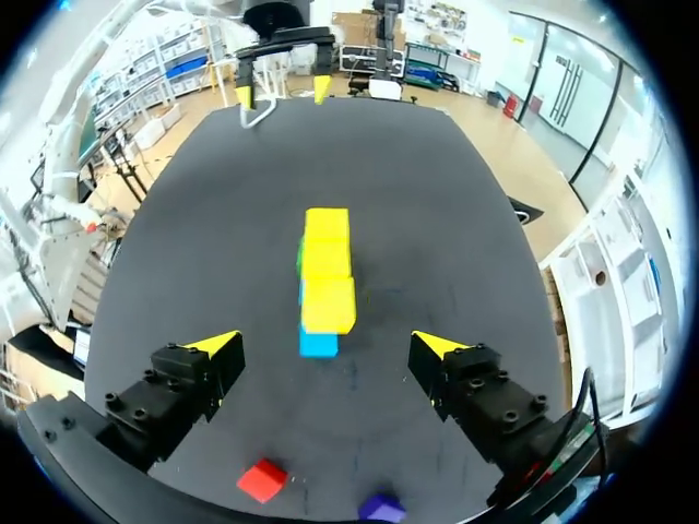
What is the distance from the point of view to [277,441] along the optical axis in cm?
15.4

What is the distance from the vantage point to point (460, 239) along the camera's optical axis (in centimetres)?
27.2

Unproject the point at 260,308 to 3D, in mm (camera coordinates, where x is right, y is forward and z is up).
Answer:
(-77, 224, -55)

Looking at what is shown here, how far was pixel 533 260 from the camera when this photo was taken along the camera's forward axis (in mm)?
254

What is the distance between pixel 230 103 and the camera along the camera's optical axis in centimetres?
236.5

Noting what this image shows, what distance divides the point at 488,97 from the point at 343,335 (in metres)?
4.819

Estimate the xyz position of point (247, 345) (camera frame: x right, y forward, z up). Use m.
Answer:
(-0.086, 0.203, -0.089)

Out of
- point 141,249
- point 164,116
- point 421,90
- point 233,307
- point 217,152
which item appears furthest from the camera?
point 421,90

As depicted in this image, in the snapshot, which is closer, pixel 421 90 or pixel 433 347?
pixel 433 347

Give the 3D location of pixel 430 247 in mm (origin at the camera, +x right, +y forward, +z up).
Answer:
(116, 265, 9)

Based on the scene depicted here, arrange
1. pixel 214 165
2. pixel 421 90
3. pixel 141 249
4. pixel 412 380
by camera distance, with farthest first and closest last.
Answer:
pixel 421 90 > pixel 214 165 > pixel 141 249 > pixel 412 380

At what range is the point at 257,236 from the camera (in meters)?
0.272

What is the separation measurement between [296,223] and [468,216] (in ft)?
0.793

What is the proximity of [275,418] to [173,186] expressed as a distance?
1.322 feet

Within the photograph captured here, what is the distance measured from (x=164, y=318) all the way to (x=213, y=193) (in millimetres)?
200

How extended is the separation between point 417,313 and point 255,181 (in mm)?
289

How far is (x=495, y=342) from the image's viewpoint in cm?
19.9

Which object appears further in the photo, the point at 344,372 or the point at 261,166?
the point at 261,166

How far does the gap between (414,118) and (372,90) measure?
2.094m

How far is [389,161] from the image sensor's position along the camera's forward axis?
1.166ft

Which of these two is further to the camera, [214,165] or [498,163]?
[498,163]

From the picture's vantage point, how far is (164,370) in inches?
2.21

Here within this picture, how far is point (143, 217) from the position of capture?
0.970 feet
